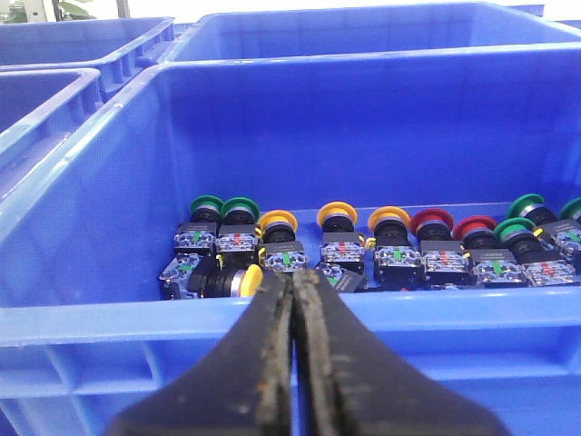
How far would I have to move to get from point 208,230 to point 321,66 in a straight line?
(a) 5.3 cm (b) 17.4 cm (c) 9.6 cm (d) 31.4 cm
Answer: (b)
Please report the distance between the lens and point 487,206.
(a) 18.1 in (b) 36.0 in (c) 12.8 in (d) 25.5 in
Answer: (a)
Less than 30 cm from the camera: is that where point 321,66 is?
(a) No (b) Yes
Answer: (a)
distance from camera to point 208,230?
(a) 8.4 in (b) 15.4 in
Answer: (b)
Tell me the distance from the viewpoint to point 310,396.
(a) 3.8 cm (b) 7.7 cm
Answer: (b)
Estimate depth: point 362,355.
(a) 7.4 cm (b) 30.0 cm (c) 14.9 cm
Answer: (a)
